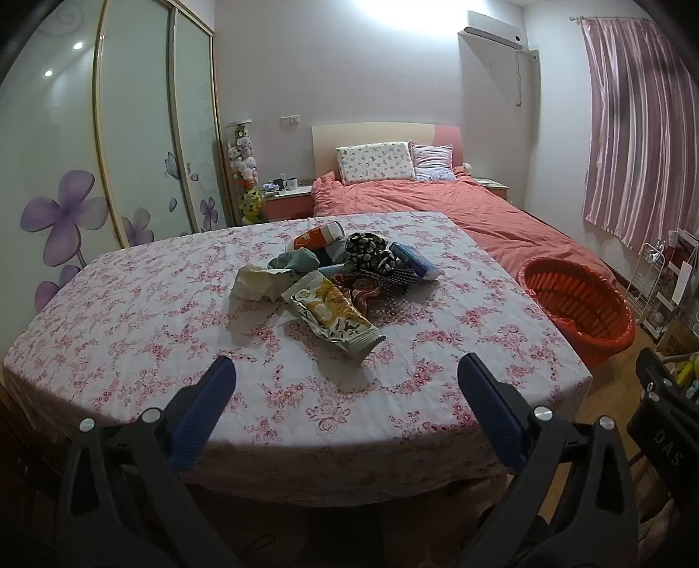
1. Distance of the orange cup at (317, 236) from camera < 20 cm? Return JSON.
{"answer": false}
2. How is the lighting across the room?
The upper back wall is brightly lit, while the lower edge of the picture is quite dark.
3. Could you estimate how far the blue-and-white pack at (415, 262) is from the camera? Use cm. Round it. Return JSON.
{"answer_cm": 38}
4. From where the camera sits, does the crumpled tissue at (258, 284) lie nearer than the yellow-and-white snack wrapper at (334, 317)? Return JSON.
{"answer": false}
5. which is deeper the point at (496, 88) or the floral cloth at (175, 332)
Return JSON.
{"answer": "point at (496, 88)"}
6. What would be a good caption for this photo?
A robot's grippers face a small pile of mixed items on a covered table in a bedroom.
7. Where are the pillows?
The pillows are on the bed, against the headboard.
